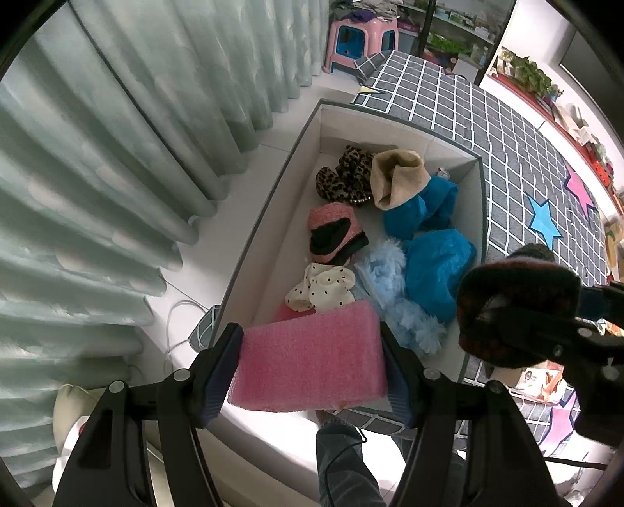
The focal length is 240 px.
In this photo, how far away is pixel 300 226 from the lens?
0.921 ft

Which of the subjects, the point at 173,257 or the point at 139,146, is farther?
the point at 173,257

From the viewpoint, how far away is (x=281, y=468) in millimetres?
649

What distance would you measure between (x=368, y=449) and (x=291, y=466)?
0.29 meters

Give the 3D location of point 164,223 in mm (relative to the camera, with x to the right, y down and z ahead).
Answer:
(-468, -140, 685)

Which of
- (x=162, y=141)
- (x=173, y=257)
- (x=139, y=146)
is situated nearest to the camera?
(x=139, y=146)

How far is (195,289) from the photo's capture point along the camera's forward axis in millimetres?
833

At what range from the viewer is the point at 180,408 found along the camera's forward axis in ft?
0.18

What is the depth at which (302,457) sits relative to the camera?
658mm

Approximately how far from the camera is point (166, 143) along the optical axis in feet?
1.72

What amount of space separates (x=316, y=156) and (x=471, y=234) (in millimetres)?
216

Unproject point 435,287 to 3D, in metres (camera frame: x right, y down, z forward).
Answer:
(0.112, 0.019, 0.186)

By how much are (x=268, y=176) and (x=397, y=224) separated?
0.79 meters

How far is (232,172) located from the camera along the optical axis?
0.91m

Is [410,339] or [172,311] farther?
[172,311]

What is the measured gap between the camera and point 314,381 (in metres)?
0.08

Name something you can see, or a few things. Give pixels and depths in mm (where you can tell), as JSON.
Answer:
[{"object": "pale floor", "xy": [203, 250], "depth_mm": 867}, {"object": "tan knit hat", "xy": [394, 179], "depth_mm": 206}, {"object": "white dotted sock", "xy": [320, 291], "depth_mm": 192}, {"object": "pink sponge block", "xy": [308, 363], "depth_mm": 90}, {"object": "pink plastic stool", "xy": [361, 39]}]

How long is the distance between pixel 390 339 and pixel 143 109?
0.66 meters
